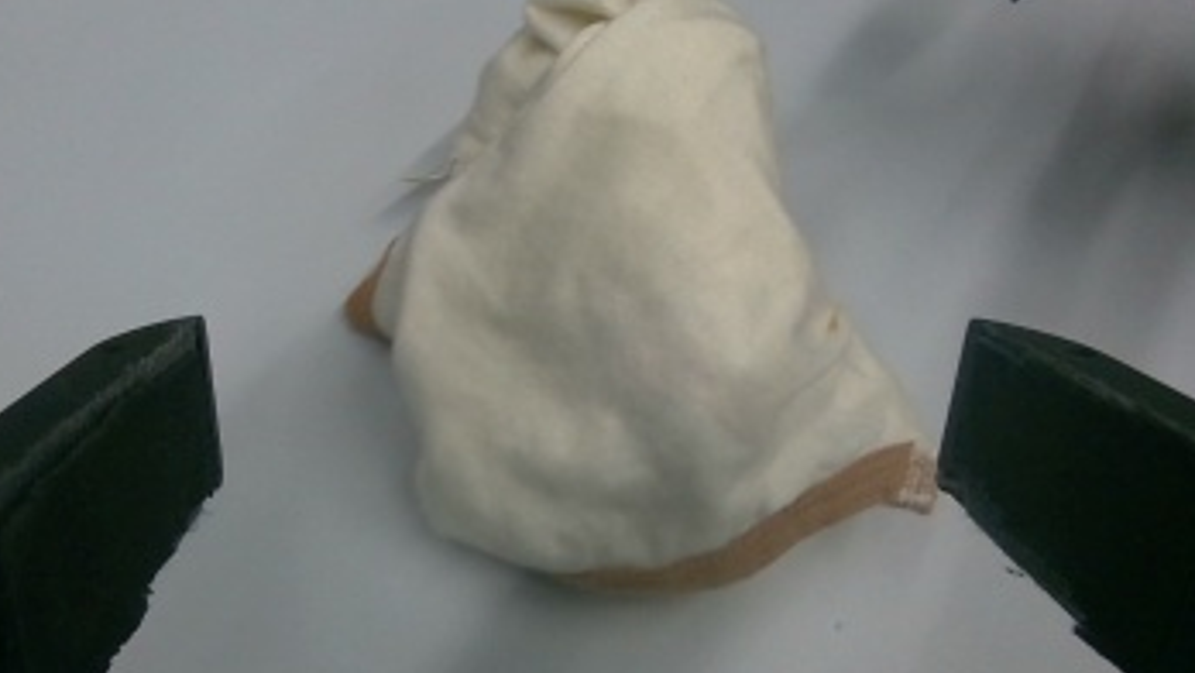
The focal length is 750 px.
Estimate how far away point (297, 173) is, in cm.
23.4
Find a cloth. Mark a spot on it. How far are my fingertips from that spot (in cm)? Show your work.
Where the fingertips would meet: at (575, 345), depth ≈ 11.4 cm
Cloth: at (626, 310), depth ≈ 14.6 cm
Ahead = object depth - fingertip depth = 14.6 - 11.4 = 3.2 cm
Right of the fingertips ≈ 1.3 cm
Down from the fingertips ≈ -0.5 cm
Distance = √(ahead² + right² + down²) = √(3.2² + 1.3² + (-0.5)²) = 3.5 cm
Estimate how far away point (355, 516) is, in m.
0.176
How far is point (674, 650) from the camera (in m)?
0.162
